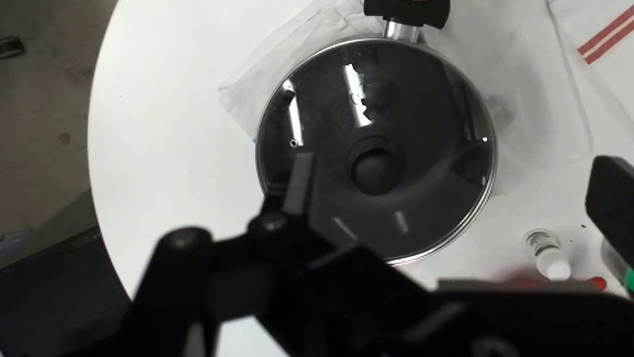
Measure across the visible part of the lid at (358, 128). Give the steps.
Real size ≈ 24.0 cm
Opposite edges: (289, 76), (473, 216)
Apparent size = √((473 − 289)² + (216 − 76)²) = 231 px
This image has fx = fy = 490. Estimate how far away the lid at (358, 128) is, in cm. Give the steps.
Distance = focal length × real size / apparent size = 490 × 24.0 / 231 = 50.9 cm
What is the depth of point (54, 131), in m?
1.38
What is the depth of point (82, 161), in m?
1.40
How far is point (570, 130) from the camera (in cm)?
61.4
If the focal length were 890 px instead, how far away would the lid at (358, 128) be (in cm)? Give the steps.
Distance = focal length × real size / apparent size = 890 × 24.0 / 231 = 92.5 cm
